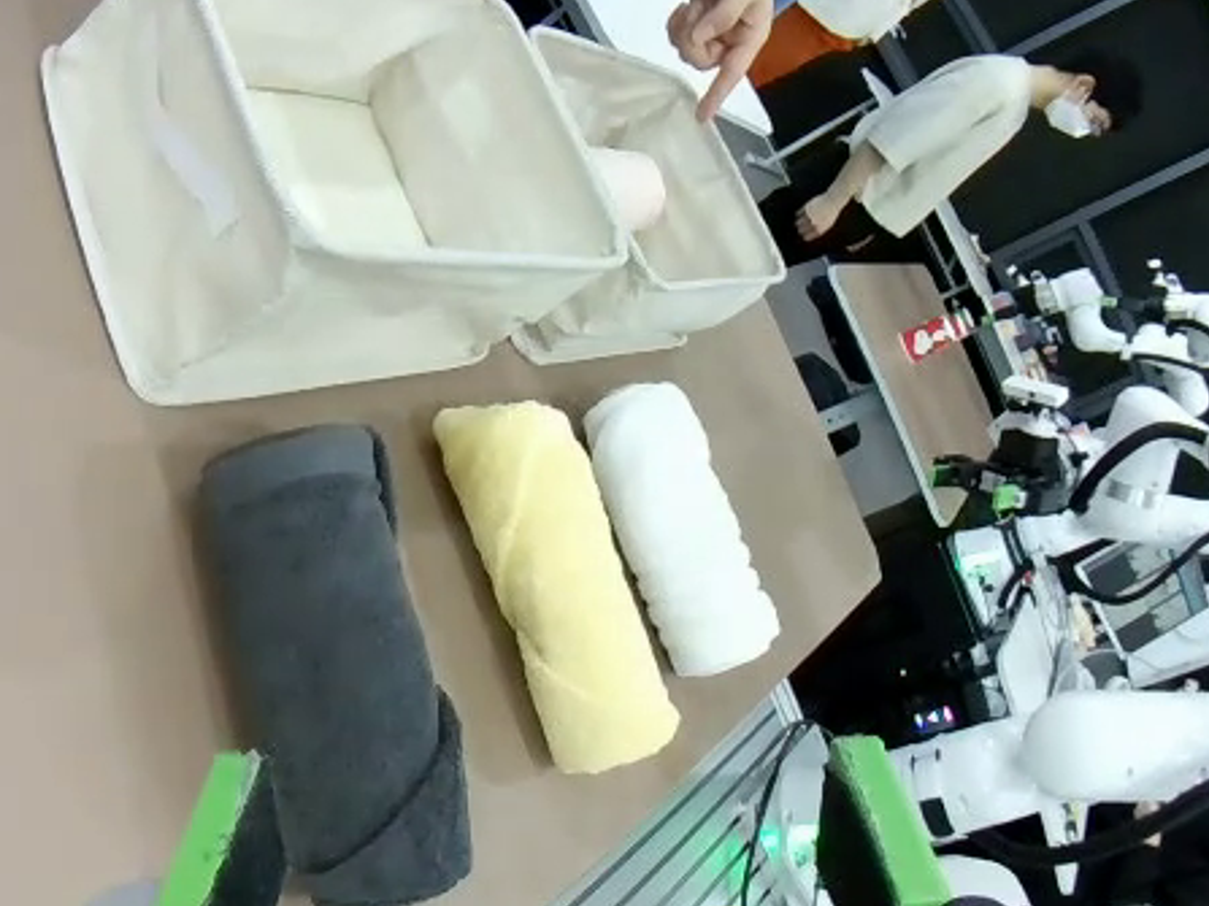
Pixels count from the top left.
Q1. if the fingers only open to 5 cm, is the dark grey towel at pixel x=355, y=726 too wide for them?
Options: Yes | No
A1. Yes

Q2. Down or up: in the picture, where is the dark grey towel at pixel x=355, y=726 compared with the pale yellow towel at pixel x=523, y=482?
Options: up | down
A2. down

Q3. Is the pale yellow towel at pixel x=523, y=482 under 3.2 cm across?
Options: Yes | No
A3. No

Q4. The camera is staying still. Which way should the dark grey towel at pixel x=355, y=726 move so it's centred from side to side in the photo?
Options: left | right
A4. right

